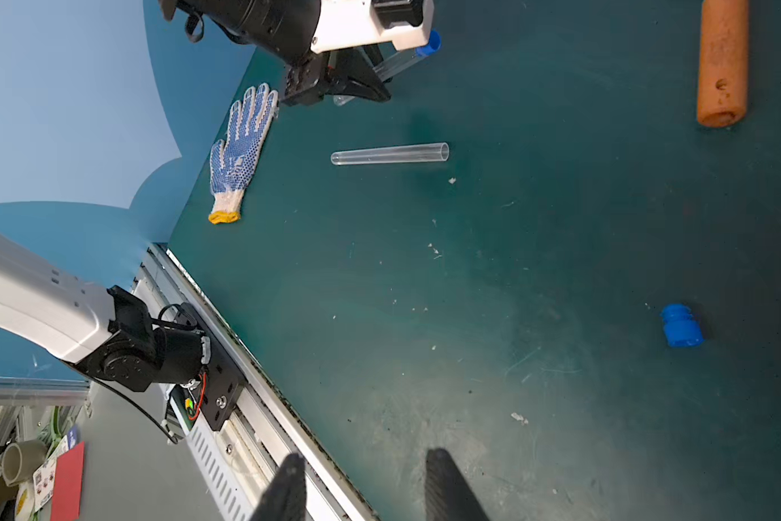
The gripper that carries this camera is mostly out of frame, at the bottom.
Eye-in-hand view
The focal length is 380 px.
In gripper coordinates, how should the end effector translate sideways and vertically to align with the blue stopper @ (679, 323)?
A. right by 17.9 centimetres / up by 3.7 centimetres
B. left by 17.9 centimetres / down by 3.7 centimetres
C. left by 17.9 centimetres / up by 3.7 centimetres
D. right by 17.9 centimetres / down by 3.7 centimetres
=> D.
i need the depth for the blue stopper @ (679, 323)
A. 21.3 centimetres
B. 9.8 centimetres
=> A.
